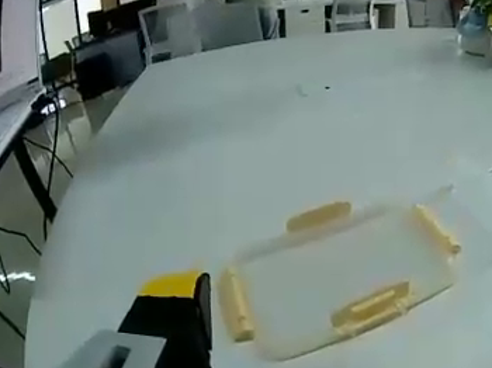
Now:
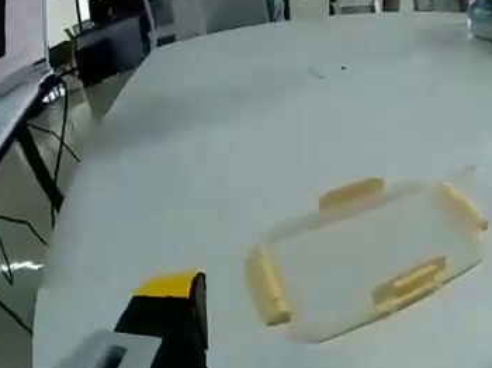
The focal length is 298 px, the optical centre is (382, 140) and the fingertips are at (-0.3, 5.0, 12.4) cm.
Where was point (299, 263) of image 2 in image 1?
[265, 285]
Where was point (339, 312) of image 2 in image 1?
[302, 332]
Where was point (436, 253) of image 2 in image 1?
[399, 278]
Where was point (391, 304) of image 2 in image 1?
[350, 328]
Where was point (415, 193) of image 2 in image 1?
[381, 216]
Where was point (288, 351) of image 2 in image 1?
out of view
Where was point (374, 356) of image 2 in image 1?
out of view
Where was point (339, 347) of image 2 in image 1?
[302, 366]
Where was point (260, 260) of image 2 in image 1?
[230, 280]
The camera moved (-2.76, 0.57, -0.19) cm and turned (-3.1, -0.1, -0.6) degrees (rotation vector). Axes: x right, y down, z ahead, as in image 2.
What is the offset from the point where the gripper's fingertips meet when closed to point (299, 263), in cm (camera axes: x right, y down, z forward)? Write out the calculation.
Match in image 1: (265, 285)
Lens distortion: too large to triangulate
Depth by eye ≈ 21.9 cm
Right of the camera ≈ -6.7 cm
Down from the camera ≈ 9.9 cm
From the fingertips = (right, down, depth) - fingertips = (-6.7, 9.9, 21.9) - (-0.3, 5.0, 12.4) = (-6.4, 4.9, 9.5) cm
Between the fingers? no
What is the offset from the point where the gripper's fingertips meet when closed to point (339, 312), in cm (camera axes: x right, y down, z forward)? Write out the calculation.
Match in image 1: (302, 332)
Lens distortion: too large to triangulate
Depth by eye ≈ 18.6 cm
Right of the camera ≈ -3.0 cm
Down from the camera ≈ 12.3 cm
From the fingertips = (right, down, depth) - fingertips = (-3.0, 12.3, 18.6) - (-0.3, 5.0, 12.4) = (-2.7, 7.3, 6.2) cm
Between the fingers? no
